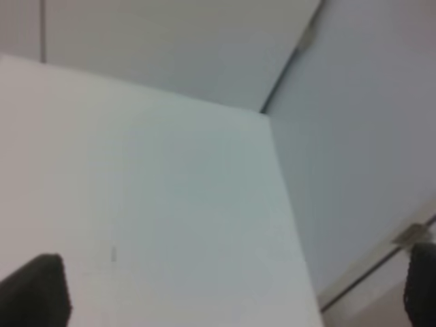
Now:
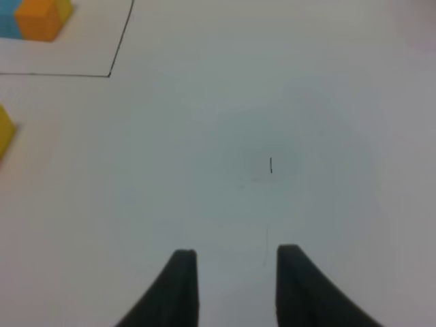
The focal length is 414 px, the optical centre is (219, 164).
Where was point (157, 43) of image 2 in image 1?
[0, 122]
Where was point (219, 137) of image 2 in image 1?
[49, 226]
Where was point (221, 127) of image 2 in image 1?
[53, 216]
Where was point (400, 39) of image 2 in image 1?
[216, 146]
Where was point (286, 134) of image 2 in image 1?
[112, 226]
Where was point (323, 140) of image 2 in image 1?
[142, 233]
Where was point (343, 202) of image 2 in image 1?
[149, 291]
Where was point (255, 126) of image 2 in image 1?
[85, 217]
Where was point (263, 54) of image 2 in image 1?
[103, 146]
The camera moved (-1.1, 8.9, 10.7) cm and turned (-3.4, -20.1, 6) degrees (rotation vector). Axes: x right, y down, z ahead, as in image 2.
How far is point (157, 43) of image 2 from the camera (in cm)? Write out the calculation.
In image 1: (0, 122)
Lens distortion: small
With the camera's turn undone = (0, 122) rotated by (3.4, 20.1, -6) degrees = (158, 116)
Shift in y = 116 − 43 = 73 px
Pixels from centre = 116 − 164 = -48 px
Depth = (focal length × move down − pixels from centre × move ahead) ÷ shift = (414 × 8.9 − (-48) × 10.7) ÷ 73 = (3684.6 − (-513.6)) ÷ 73 = 4198.2 ÷ 73 = 57.5 cm
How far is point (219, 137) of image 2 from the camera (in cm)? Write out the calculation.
In image 1: (49, 226)
Lens distortion: small
With the camera's turn undone = (49, 226) rotated by (3.4, 20.1, -6) degrees = (209, 206)
Shift in y = 206 − 137 = 69 px
Pixels from centre = 206 − 164 = 42 px
Depth = (focal length × move down − pixels from centre × move ahead) ÷ shift = (414 × 8.9 − 42 × 10.7) ÷ 69 = (3684.6 − 449.4) ÷ 69 = 3235.2 ÷ 69 = 46.9 cm
